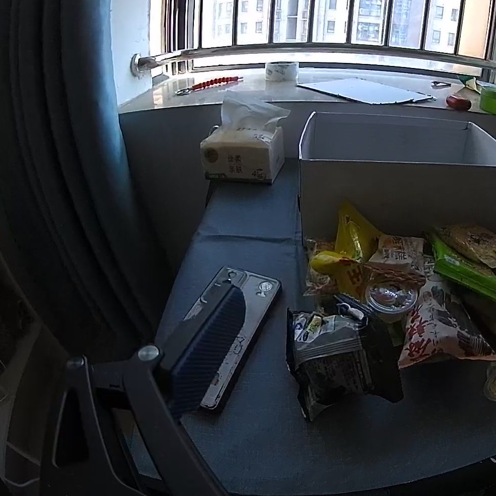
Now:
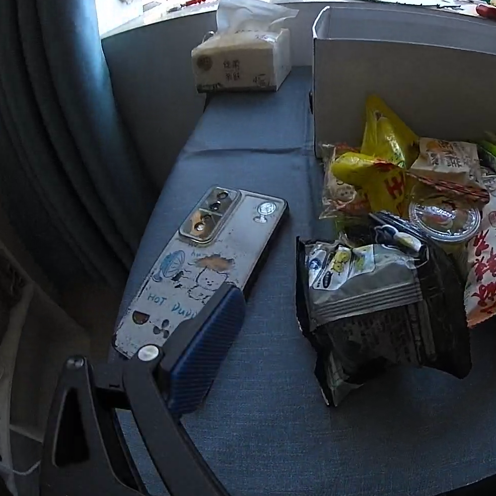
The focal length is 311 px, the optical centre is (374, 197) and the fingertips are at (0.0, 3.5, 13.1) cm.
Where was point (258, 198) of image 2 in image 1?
[259, 278]
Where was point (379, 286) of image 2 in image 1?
[335, 340]
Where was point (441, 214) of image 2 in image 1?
[388, 294]
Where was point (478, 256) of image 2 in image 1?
[412, 323]
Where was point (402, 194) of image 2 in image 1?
[359, 280]
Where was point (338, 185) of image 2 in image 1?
[316, 273]
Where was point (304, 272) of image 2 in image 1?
[292, 331]
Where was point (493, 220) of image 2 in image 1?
[426, 298]
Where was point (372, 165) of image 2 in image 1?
[338, 261]
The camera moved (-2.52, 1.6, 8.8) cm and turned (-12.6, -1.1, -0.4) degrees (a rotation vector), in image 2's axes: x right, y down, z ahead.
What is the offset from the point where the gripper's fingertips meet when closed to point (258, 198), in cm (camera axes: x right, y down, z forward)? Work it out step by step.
Match in image 1: (259, 278)
Lens distortion: too large to triangulate
Depth by eye ≈ 23.8 cm
Right of the camera ≈ -9.3 cm
Down from the camera ≈ 0.1 cm
Offset = (right, down, depth) - fingertips = (-9.3, 0.1, 23.8) - (0.0, 3.5, 13.1) = (-9.3, -3.4, 10.7) cm
Is that point where the fingertips would close? no
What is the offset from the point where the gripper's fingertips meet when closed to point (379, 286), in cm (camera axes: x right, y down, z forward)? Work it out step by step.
Match in image 1: (335, 340)
Lens distortion: too large to triangulate
Depth by eye ≈ 12.9 cm
Right of the camera = (x - centre x) × depth / focal length = (379 - 374) × 12.9 / 311 = 0.2 cm
Down from the camera = (y - centre y) × depth / focal length = (286 - 197) × 12.9 / 311 = 3.7 cm
Offset = (right, down, depth) - fingertips = (0.2, 3.7, 12.9) - (0.0, 3.5, 13.1) = (0.2, 0.2, -0.2) cm
Is that point where the fingertips would close? yes
